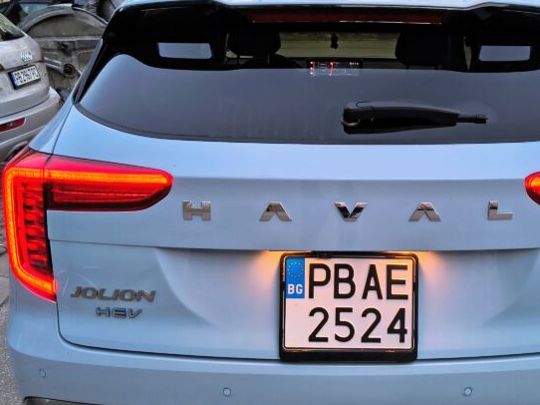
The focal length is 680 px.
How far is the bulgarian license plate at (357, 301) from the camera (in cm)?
146.0
